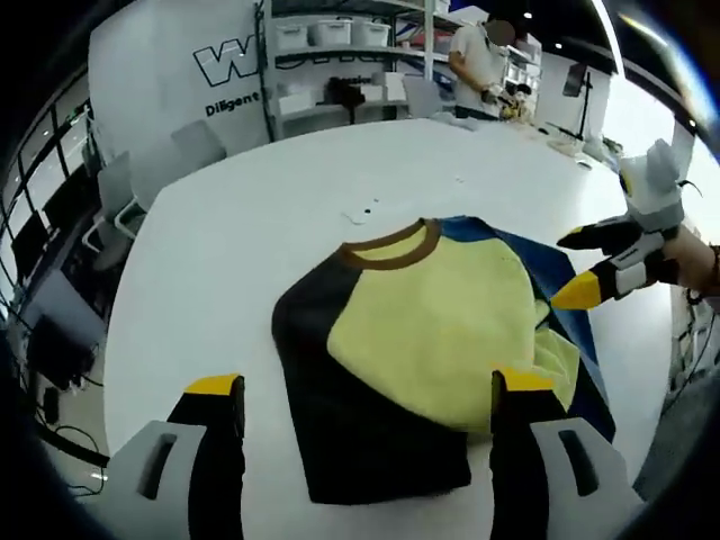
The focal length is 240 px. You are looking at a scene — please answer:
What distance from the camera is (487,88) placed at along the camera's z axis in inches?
36.72

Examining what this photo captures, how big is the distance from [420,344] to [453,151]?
616 mm

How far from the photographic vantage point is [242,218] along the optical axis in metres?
0.376

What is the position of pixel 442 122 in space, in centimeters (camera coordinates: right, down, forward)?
(36.0, -68.5, 91.2)

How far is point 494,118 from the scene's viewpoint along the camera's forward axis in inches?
43.00

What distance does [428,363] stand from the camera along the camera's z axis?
167 millimetres

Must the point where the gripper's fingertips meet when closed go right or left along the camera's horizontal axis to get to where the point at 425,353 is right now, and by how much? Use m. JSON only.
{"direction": "right", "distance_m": 0.050}

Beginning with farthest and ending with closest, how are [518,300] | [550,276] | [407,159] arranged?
[407,159], [550,276], [518,300]

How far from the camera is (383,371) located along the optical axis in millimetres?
175

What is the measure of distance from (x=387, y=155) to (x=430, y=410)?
56.1 cm

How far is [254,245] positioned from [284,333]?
0.171 m

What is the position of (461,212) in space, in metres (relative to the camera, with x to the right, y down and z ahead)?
(0.160, -0.096, 0.365)

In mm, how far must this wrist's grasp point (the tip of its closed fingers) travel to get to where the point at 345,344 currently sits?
75

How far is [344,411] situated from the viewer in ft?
0.519

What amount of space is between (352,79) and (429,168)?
236.7 cm

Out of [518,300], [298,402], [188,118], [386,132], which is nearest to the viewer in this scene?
[298,402]

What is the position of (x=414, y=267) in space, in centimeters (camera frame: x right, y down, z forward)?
(5.7, -0.3, 27.3)

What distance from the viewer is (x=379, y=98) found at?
72.44 inches

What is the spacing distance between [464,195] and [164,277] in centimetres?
54.6

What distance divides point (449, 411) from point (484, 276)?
15.9cm

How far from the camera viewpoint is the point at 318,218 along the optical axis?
0.359 metres

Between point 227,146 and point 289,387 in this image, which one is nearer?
point 289,387

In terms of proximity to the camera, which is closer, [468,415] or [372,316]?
[468,415]

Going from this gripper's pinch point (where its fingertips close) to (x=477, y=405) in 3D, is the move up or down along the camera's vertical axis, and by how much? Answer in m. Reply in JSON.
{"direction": "down", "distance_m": 0.042}

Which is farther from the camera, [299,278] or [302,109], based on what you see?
[302,109]

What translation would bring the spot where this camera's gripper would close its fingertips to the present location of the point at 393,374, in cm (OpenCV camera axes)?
(2.4, 3.0, 4.7)

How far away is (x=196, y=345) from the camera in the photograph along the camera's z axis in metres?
0.209
